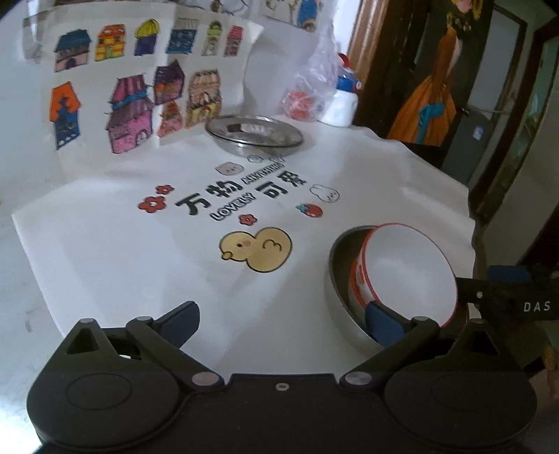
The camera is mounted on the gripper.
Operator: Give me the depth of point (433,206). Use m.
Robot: Its depth is about 0.396 m.
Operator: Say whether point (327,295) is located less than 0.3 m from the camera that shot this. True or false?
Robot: True.
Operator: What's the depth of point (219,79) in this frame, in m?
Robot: Somewhere near 0.388 m.
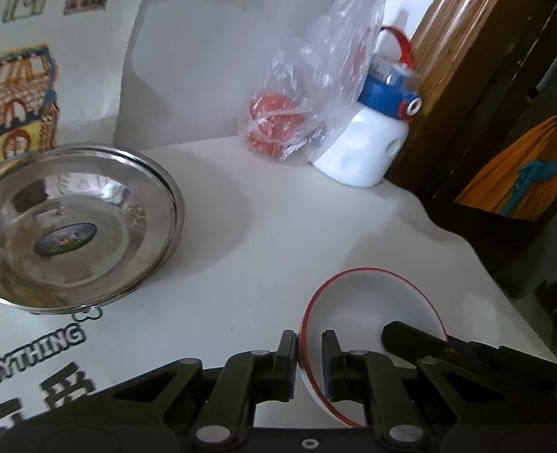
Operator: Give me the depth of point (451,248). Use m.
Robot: Its depth is about 0.365 m.
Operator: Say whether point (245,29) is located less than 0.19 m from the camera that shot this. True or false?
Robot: False.
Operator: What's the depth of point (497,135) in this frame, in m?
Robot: Somewhere near 0.573 m.
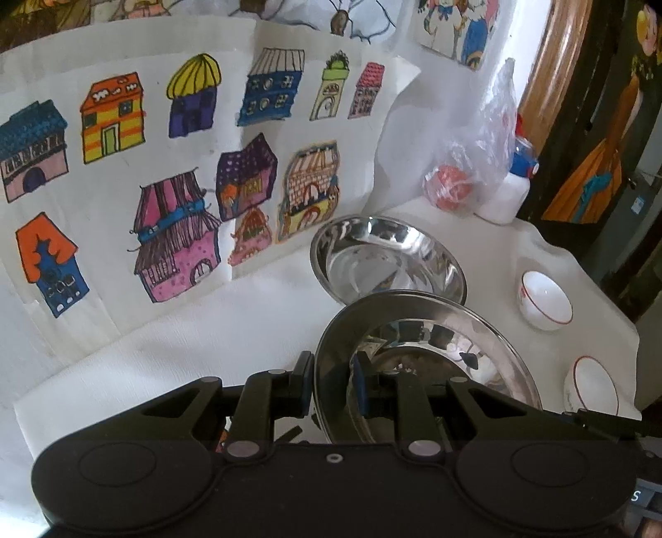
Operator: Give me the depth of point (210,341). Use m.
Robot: Its depth is about 0.236 m.
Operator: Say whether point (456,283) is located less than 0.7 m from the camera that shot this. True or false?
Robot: True.
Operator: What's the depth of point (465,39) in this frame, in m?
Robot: Somewhere near 0.301 m.
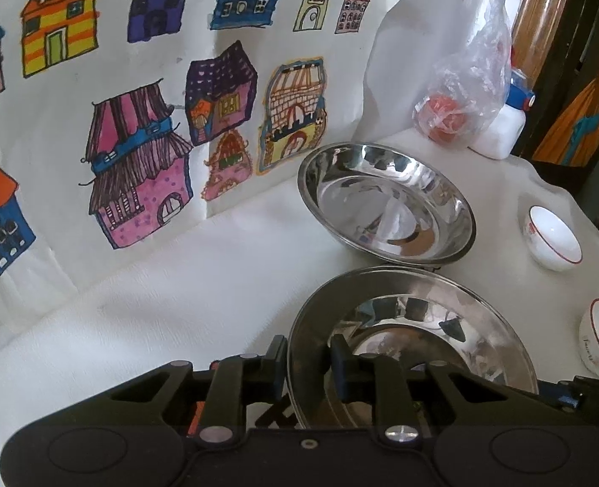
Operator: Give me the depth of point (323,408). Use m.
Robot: Its depth is about 0.120 m.
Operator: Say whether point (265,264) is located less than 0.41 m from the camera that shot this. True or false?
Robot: True.
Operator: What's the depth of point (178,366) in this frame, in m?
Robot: Somewhere near 0.088 m.
